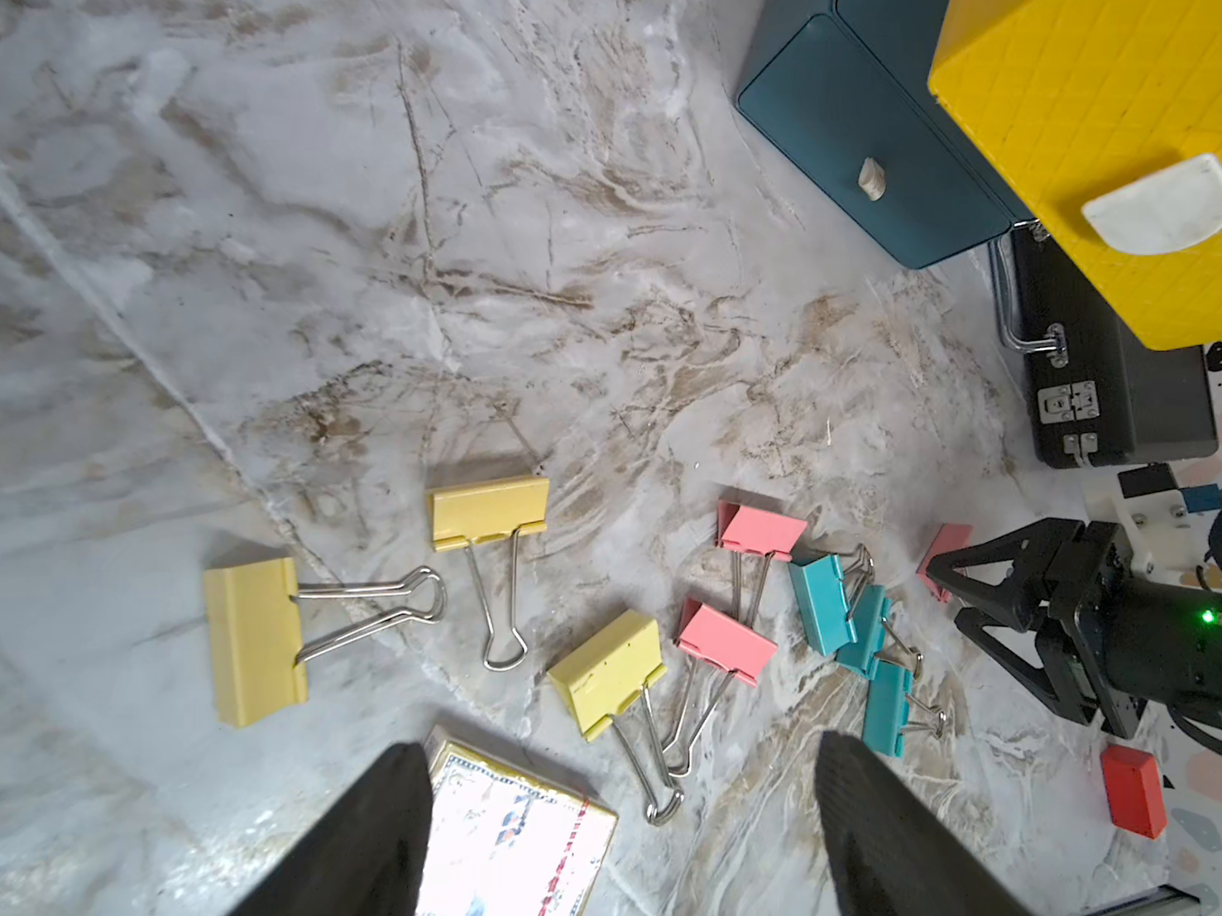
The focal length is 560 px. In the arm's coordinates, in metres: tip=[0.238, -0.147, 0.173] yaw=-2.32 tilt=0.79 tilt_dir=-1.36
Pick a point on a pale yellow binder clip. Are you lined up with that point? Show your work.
Pale yellow binder clip: at (499, 509)
Where the gripper would land if lowered straight down: (429, 633)
Offset right in the picture: about 0.024 m
Offset up in the picture: about 0.049 m
Picture right, in the arm's axes = (cos(yaw), sin(yaw)) = (cos(-2.32), sin(-2.32)) = (-0.681, -0.732)
Picture up, in the arm's axes = (-sin(yaw), cos(yaw)) = (0.732, -0.681)
Move = offset right * picture right + offset up * picture up = 0.024 * (-0.681, -0.732) + 0.049 * (0.732, -0.681) = (0.020, -0.051) m
Target = tip + move = (0.238, -0.147) + (0.020, -0.051) = (0.258, -0.198) m
Length of the move = sqrt(0.020^2 + (-0.051)^2) = 0.055 m
Lined up (within 0.02 m)? 0.055 >= 0.02, so no
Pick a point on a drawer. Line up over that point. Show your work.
Drawer: at (825, 103)
Where the gripper would land if lowered straight down: (429, 633)
Offset right in the picture: about 0.203 m
Offset up in the picture: about 0.278 m
Picture right, in the arm's axes = (cos(yaw), sin(yaw)) = (cos(-2.32), sin(-2.32)) = (-0.681, -0.732)
Picture up, in the arm's axes = (-sin(yaw), cos(yaw)) = (0.732, -0.681)
Move = offset right * picture right + offset up * picture up = 0.203 * (-0.681, -0.732) + 0.278 * (0.732, -0.681) = (0.065, -0.338) m
Target = tip + move = (0.238, -0.147) + (0.065, -0.338) = (0.303, -0.485) m
Length of the move = sqrt(0.065^2 + (-0.338)^2) = 0.344 m
Lined up to begin with (within 0.02 m)? 0.344 >= 0.02, so no
